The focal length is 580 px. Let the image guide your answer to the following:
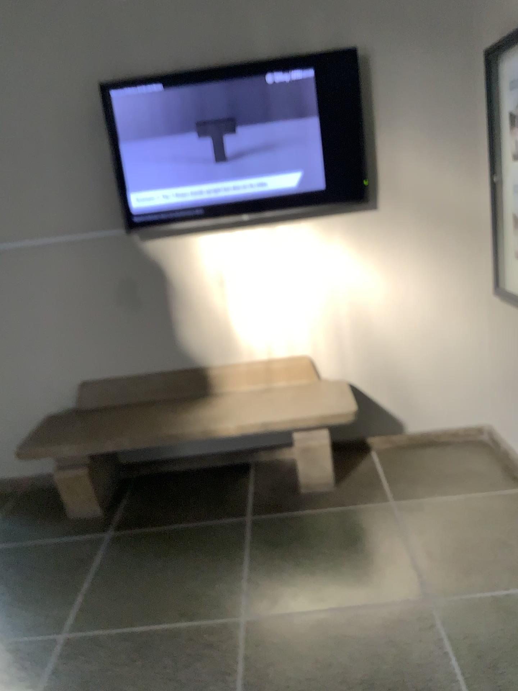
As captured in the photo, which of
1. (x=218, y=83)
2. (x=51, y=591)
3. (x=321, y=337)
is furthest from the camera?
(x=321, y=337)

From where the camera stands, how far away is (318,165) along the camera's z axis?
2928mm

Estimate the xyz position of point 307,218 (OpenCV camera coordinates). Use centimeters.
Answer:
(25, -66, 307)

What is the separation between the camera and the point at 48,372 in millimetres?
3336

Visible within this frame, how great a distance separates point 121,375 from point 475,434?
2.05 metres

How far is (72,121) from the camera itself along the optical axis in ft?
9.76

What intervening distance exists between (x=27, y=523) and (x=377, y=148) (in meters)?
2.69

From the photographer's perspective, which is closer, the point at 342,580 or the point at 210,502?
the point at 342,580

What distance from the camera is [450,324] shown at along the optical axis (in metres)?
3.22

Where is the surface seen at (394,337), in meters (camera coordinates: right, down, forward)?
(0.75, -0.03, 3.25)

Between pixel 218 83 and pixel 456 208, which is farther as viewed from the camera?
pixel 456 208

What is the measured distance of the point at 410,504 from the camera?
2740mm

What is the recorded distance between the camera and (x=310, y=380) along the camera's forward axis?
3260 millimetres

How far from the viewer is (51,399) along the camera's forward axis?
11.1 feet

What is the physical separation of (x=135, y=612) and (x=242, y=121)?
2.27 m

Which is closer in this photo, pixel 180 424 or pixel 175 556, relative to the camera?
pixel 175 556

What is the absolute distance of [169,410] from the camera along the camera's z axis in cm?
314

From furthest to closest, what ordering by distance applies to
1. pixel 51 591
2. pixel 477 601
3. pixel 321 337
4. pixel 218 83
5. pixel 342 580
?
pixel 321 337, pixel 218 83, pixel 51 591, pixel 342 580, pixel 477 601

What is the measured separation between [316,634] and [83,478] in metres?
1.69

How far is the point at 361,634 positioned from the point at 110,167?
2443 millimetres

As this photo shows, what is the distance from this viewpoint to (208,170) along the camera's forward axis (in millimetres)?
2947

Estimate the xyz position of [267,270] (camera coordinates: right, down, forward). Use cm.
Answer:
(4, -40, 316)

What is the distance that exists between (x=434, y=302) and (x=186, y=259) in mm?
1376
